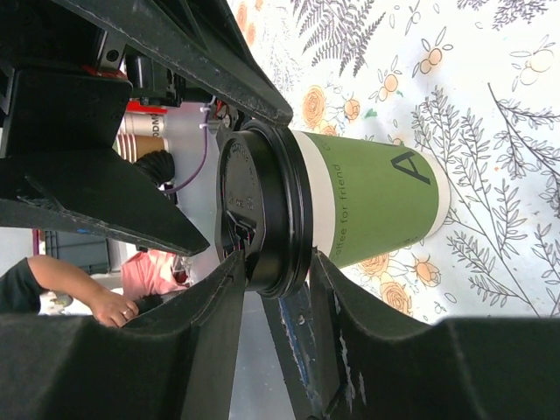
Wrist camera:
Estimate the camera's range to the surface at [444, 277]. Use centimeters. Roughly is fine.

22 centimeters

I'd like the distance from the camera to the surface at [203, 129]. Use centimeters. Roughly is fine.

65 centimeters

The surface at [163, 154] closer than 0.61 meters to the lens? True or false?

False

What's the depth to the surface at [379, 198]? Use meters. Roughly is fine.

0.17 meters

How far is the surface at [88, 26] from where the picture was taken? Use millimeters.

142 millimeters

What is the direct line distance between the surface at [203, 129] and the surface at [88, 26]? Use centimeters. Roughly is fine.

52 centimeters

